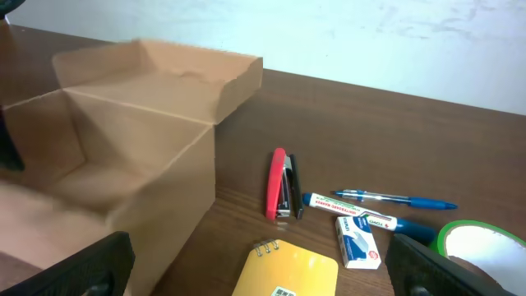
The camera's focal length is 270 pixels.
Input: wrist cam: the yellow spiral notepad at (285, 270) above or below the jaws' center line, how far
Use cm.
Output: down 12.5
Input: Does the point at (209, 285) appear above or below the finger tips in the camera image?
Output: below
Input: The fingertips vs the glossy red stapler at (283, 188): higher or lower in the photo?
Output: lower
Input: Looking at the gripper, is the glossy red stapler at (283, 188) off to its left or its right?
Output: right
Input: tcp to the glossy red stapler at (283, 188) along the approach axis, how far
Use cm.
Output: 18.8
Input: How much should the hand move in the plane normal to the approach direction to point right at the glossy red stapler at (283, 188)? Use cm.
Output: right 2.5, then down 9.9
